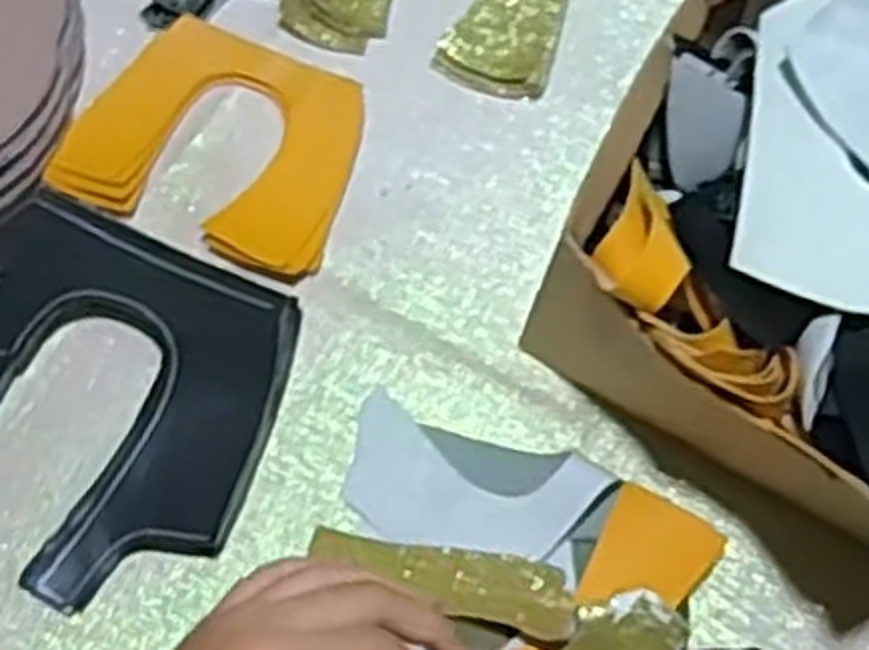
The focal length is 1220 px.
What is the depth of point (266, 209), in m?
0.65
